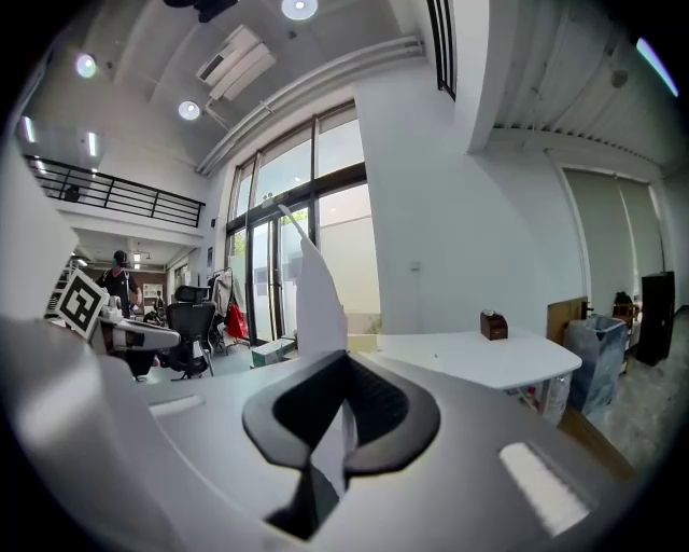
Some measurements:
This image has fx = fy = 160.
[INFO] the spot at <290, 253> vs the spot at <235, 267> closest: The spot at <290, 253>.
